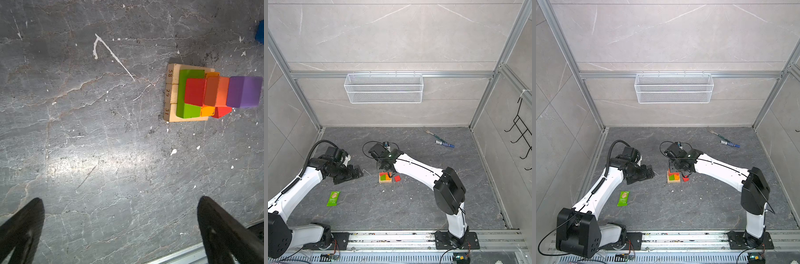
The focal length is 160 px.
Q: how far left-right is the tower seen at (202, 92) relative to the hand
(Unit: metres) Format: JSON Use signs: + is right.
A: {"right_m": 0.093}
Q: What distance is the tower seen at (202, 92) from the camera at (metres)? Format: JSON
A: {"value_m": 0.180}
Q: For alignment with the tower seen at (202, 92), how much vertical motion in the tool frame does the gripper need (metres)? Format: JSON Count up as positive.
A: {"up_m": 0.029}
